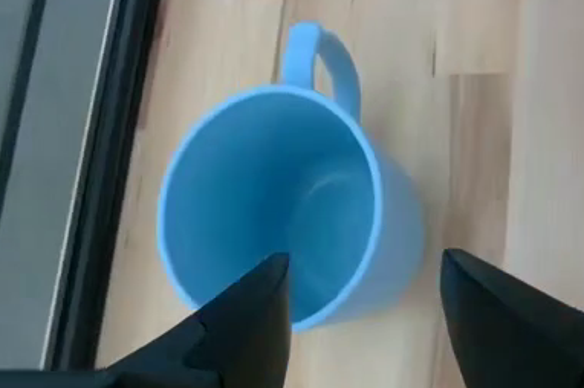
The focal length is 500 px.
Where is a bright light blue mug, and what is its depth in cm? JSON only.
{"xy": [280, 181], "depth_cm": 23.9}
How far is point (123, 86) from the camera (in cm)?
31.0
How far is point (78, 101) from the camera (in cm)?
154.2
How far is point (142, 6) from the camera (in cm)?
32.1
